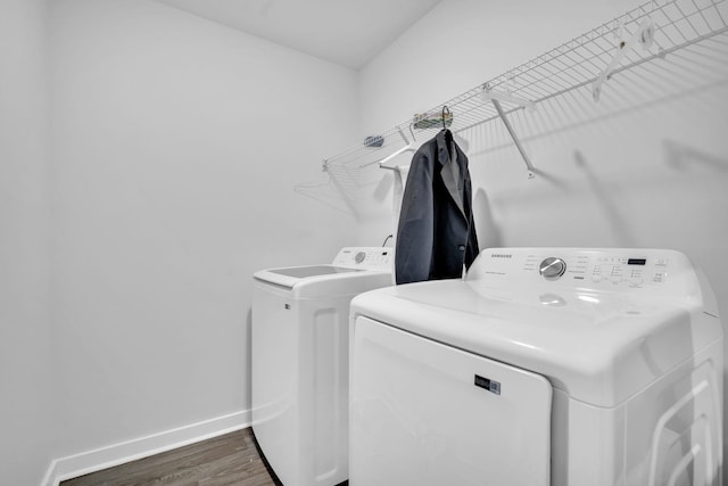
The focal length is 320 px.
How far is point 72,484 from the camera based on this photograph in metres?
1.54

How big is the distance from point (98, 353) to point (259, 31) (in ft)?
6.91

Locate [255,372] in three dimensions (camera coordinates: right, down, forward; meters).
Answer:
(-0.62, 0.73, 1.82)

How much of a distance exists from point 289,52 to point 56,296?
1998 millimetres

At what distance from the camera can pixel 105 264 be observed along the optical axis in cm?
168

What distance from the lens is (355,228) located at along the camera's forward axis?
255cm

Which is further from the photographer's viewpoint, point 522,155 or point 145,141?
point 145,141

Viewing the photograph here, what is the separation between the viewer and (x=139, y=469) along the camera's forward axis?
5.38ft

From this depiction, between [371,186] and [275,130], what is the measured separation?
0.77 metres

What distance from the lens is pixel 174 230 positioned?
73.0 inches

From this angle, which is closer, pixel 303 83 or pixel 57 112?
pixel 57 112

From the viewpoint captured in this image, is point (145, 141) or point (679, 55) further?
point (145, 141)

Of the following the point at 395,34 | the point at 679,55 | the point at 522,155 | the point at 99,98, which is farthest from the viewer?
the point at 395,34

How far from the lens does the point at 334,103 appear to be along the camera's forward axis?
2.47 m

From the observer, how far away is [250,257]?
2076 mm

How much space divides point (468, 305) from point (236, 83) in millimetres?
2023

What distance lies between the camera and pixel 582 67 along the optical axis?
4.08 feet

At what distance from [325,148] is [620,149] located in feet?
5.86

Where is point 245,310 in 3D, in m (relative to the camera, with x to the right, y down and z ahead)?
(-0.75, 0.42, 2.04)

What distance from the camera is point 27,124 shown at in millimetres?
1308

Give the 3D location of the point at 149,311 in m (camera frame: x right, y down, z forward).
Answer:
(-1.19, 0.38, 1.78)

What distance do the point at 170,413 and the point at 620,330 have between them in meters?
2.15

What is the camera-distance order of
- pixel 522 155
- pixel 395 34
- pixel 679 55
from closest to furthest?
pixel 679 55
pixel 522 155
pixel 395 34
